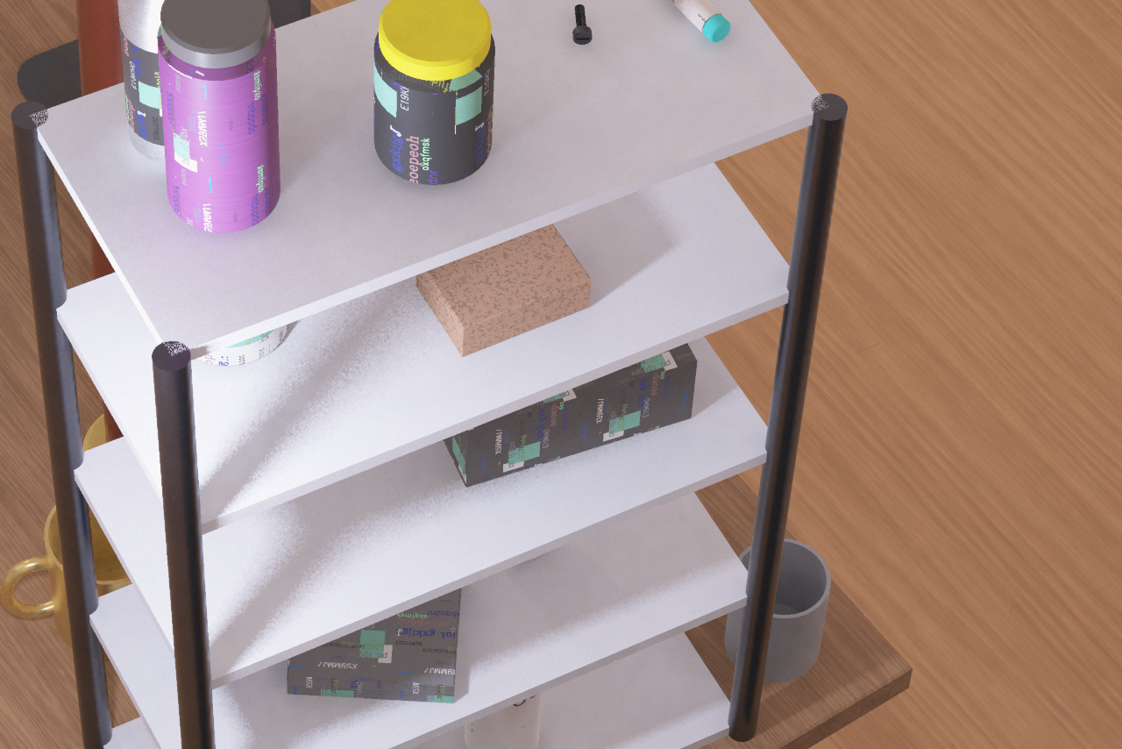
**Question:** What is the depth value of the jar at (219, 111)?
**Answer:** Its depth is about 201 centimetres.

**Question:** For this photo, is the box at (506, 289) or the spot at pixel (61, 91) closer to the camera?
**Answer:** It looks like the box at (506, 289) is nearer.

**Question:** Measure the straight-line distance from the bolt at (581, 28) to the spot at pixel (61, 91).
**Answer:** I'd say 95 centimetres.

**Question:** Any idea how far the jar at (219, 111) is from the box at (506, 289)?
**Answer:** Approximately 30 centimetres.

